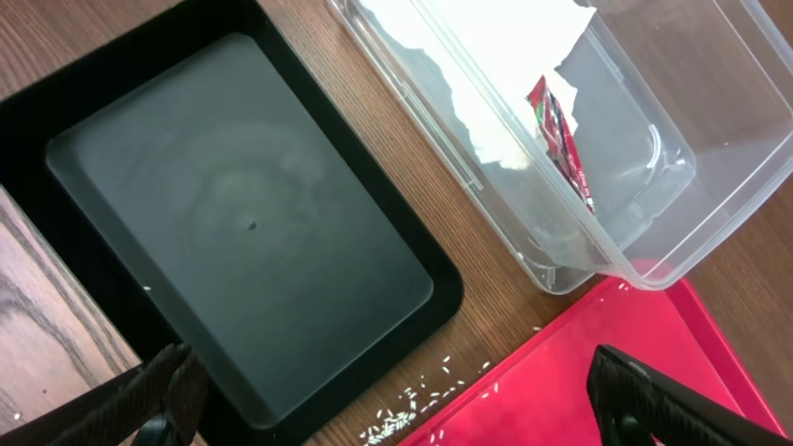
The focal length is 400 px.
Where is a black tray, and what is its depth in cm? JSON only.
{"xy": [227, 221], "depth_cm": 28.8}
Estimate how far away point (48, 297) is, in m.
0.263
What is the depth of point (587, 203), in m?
0.268
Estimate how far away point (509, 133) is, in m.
0.232
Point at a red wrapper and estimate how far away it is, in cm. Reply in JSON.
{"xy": [563, 150], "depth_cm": 27.2}
